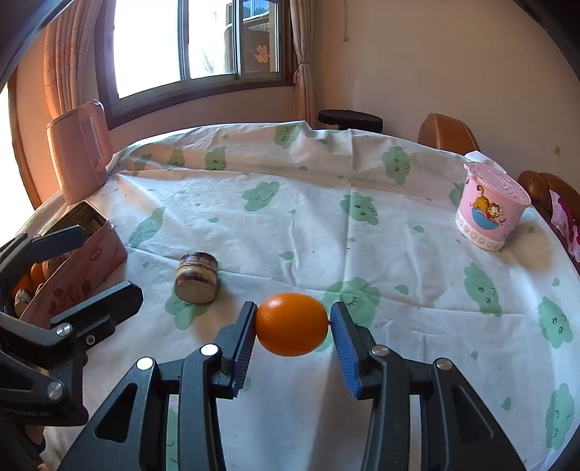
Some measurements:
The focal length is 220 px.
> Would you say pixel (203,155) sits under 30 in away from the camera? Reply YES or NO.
YES
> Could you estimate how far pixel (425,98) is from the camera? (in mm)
Approximately 1489 mm.
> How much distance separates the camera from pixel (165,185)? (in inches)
Pixel (165,185) sits about 12.1 in away.
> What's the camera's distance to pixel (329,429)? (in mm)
Close to 93 mm.
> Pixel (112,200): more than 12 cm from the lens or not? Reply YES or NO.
YES
